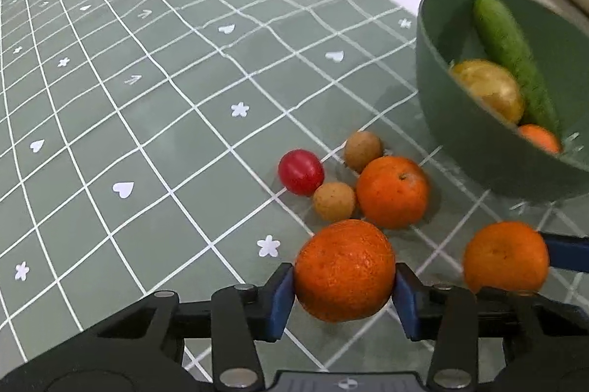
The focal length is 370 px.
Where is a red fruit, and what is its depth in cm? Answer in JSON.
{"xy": [300, 171], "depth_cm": 20.9}
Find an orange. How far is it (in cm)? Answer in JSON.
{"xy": [343, 270], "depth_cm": 13.1}
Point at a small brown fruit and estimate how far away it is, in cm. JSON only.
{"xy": [362, 147], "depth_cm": 22.3}
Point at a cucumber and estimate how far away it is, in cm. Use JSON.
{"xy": [498, 30], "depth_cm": 24.7}
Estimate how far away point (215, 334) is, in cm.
7.7
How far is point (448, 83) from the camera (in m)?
0.19
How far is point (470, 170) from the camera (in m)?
0.23
